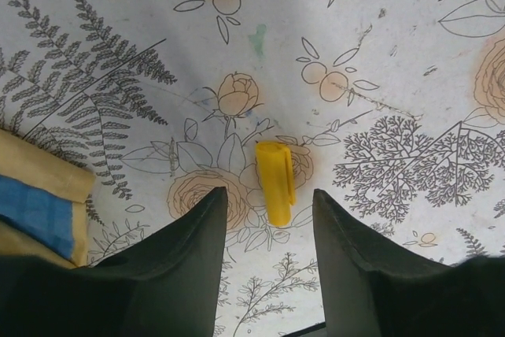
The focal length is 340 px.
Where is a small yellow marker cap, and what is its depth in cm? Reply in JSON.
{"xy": [273, 152], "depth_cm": 14.3}
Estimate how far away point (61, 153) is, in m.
0.147
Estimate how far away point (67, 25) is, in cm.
12.1
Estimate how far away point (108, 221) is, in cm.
16.7
